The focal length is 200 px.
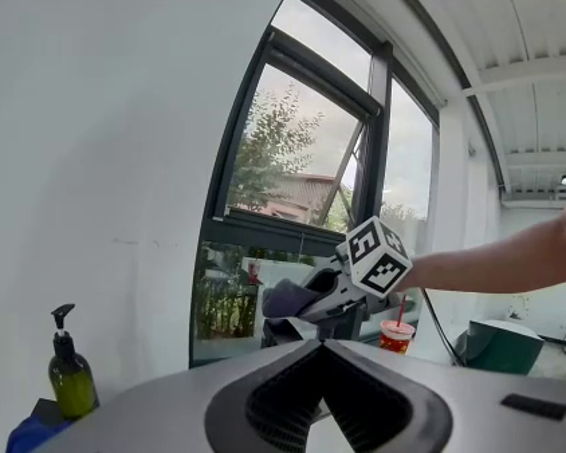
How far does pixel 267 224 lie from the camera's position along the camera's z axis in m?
0.73

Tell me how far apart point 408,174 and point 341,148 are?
793mm

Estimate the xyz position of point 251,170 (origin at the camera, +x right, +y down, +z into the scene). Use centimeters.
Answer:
(-12.6, -21.9, 79.9)

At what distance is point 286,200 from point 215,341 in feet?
2.31

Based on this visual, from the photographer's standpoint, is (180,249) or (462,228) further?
(462,228)

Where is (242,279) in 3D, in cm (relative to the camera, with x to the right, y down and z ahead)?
(-18.3, 22.9, 87.4)

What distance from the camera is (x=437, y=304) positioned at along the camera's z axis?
119.3 cm

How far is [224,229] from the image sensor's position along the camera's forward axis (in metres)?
0.67

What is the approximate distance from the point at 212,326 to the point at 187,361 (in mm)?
497

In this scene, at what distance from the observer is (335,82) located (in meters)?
0.87

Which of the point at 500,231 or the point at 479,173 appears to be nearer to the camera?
the point at 479,173

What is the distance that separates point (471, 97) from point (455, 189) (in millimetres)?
1175

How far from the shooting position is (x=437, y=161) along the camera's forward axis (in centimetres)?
161.9

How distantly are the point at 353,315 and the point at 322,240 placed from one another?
0.44 metres

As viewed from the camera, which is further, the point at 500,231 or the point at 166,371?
the point at 500,231

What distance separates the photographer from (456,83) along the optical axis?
1155 millimetres

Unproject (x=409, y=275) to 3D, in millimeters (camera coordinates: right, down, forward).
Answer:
(193, 74, 265)

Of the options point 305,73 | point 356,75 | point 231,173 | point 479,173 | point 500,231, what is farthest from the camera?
point 500,231

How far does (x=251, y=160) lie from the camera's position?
798mm

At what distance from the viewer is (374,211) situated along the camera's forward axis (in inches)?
37.35

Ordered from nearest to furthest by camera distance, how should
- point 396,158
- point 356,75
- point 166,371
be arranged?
point 166,371 → point 356,75 → point 396,158

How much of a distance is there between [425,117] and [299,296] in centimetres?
215.1

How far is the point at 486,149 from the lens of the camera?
1.70m
